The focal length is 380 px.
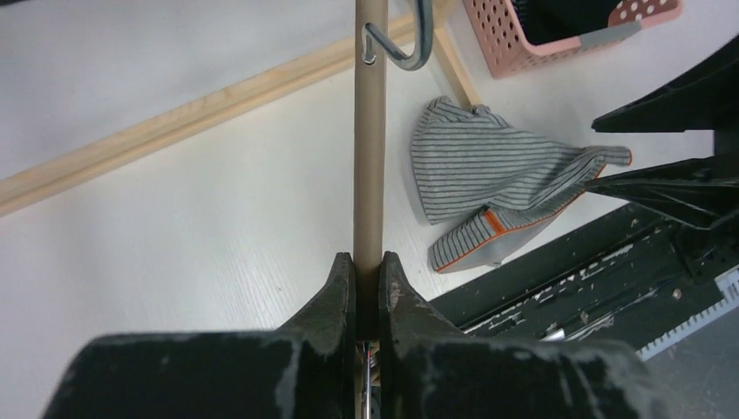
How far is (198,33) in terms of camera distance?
1.329ft

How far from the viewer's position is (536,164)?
15.77 inches

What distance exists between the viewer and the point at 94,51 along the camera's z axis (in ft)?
1.27

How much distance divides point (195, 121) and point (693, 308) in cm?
61.7

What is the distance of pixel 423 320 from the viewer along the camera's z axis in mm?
86

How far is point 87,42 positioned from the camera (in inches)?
15.19

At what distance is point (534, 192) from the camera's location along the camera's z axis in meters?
0.40

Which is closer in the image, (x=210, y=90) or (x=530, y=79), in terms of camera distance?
(x=210, y=90)

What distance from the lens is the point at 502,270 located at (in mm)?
434

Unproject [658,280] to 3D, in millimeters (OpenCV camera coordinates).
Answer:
(347, 86, 457)

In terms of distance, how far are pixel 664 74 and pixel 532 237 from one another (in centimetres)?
30.9

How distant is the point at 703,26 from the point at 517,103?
31.2cm

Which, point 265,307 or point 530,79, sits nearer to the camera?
point 265,307

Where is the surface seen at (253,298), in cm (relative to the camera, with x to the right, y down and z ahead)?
(-12.5, 9.0, 38.4)

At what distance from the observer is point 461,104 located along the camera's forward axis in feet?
1.45

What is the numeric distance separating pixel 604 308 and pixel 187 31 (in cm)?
56.6

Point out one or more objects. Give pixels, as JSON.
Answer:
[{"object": "bare wooden hanger", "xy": [369, 131]}]

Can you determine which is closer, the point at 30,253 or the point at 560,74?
the point at 30,253
